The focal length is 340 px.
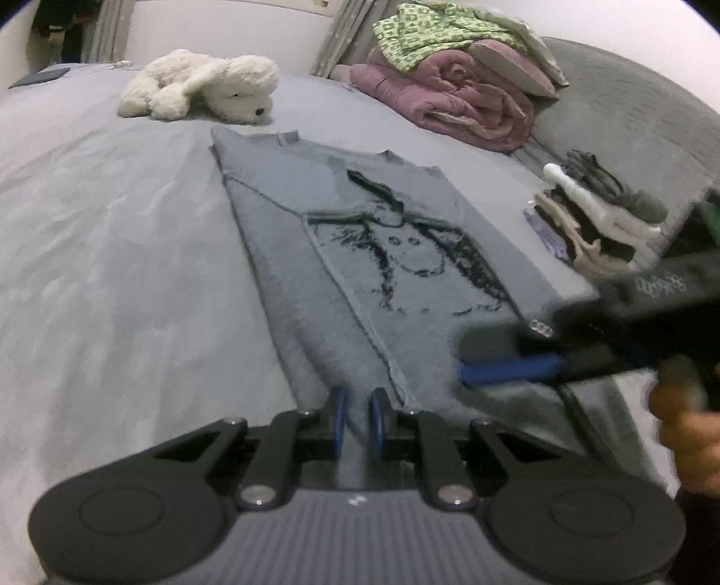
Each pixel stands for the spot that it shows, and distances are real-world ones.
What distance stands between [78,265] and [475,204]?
0.51 metres

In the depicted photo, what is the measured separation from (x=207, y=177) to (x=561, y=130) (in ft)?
3.92

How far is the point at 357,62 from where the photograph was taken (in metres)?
1.87

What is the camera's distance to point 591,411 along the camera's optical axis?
210mm

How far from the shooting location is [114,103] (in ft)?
1.32

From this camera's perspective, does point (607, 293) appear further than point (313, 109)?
No

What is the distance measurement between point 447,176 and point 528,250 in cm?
21.4

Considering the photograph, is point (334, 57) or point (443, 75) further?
point (334, 57)

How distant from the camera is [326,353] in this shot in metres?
0.17

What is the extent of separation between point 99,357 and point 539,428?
26.1 centimetres

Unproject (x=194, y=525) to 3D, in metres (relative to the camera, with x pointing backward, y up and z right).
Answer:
(-0.047, -0.038, -0.029)

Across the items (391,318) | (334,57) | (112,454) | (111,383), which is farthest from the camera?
(334,57)

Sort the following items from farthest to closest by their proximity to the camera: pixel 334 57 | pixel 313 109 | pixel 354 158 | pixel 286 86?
1. pixel 334 57
2. pixel 286 86
3. pixel 313 109
4. pixel 354 158

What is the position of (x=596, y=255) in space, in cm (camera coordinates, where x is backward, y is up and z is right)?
(-43.1, 9.7, 38.2)

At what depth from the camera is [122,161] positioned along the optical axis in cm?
26.2

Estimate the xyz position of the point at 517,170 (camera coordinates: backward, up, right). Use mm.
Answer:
(-899, 460, 502)

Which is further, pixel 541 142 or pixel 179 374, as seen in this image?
pixel 541 142

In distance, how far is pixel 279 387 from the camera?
15.9 cm

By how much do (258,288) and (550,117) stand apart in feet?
4.23

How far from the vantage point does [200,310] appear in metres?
0.17

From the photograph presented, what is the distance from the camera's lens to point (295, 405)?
157mm

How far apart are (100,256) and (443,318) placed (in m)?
0.24

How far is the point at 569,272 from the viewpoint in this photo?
0.44 meters
